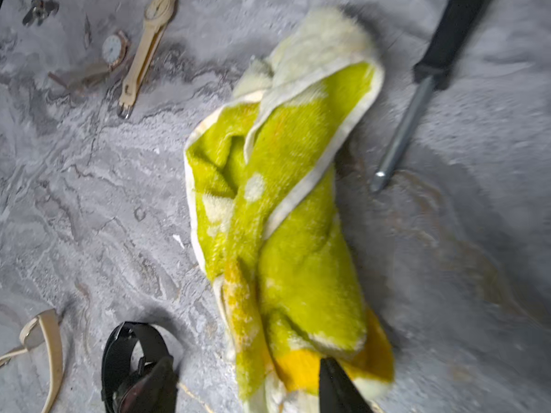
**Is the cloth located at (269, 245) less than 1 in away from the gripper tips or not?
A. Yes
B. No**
B

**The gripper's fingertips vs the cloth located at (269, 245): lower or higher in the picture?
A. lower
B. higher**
A

